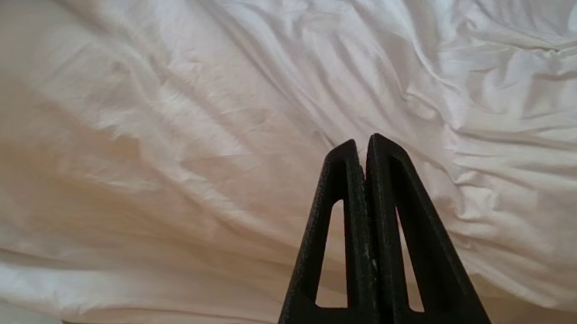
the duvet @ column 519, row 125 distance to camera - 38.0 centimetres.
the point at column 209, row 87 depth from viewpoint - 41.4 centimetres.
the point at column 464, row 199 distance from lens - 39.0 centimetres.
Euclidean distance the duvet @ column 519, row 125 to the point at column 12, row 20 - 43.6 centimetres.
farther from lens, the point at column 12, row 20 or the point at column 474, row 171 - The point at column 12, row 20.
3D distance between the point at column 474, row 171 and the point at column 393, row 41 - 14.3 centimetres.
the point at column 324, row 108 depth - 40.9 centimetres.
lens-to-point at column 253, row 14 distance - 48.3 centimetres.
